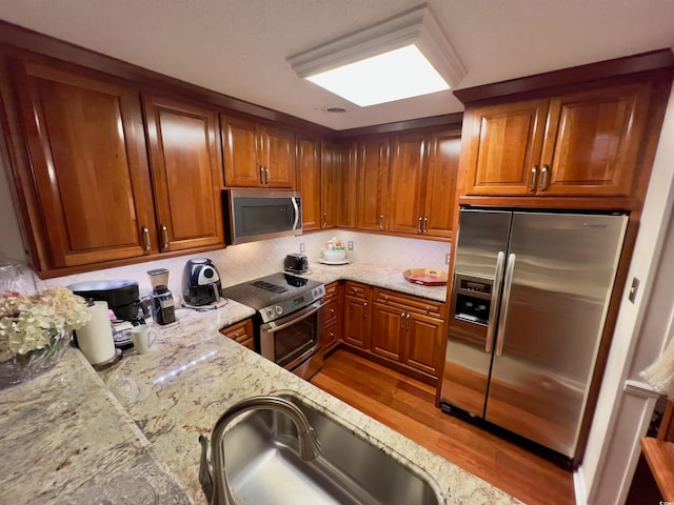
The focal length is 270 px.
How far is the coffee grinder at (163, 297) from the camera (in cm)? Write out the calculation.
Opposite edges: (158, 268), (165, 325)
Actual size ≈ 34.8 cm
Size in the image = √((165 − 158)² + (325 − 268)²) = 57 px
Distance = focal length × actual size / size in the image = 270 × 34.8 / 57 = 164.8 cm
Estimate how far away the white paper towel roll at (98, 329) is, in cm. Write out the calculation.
Opposite edges: (93, 302), (104, 364)
Actual size ≈ 27.7 cm
Size in the image = √((104 − 93)² + (364 − 302)²) = 63 px
Distance = focal length × actual size / size in the image = 270 × 27.7 / 63 = 118.7 cm
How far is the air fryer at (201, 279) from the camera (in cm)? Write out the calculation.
Opposite edges: (201, 257), (201, 306)
Actual size ≈ 35.1 cm
Size in the image = 306 − 257 = 49 px
Distance = focal length × actual size / size in the image = 270 × 35.1 / 49 = 193.4 cm
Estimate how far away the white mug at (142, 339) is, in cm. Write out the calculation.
Opposite edges: (143, 324), (143, 354)
Actual size ≈ 15.0 cm
Size in the image = 354 − 324 = 30 px
Distance = focal length × actual size / size in the image = 270 × 15.0 / 30 = 135.0 cm
